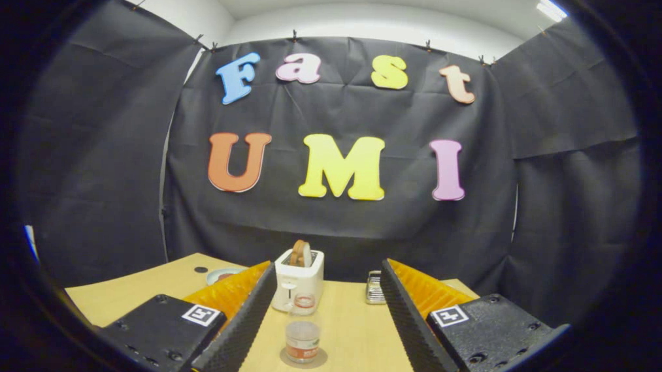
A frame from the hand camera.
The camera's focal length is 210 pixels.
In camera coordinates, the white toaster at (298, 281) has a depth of 466mm.
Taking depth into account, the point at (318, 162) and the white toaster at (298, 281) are 563mm apart.
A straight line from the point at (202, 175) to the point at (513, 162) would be 1567mm long.
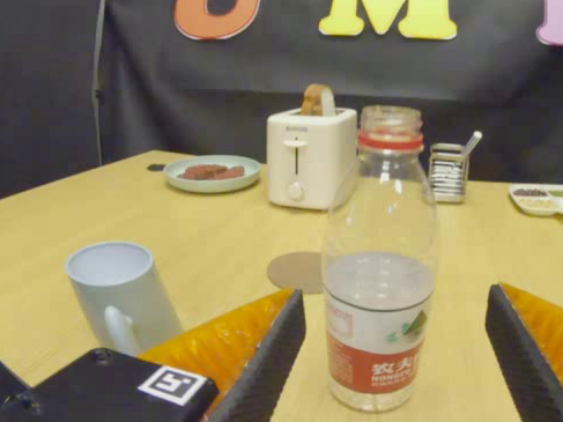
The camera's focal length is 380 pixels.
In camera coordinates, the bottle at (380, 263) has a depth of 169mm.
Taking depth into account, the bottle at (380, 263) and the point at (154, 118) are 1089mm apart.
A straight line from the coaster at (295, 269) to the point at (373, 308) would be 244mm long.
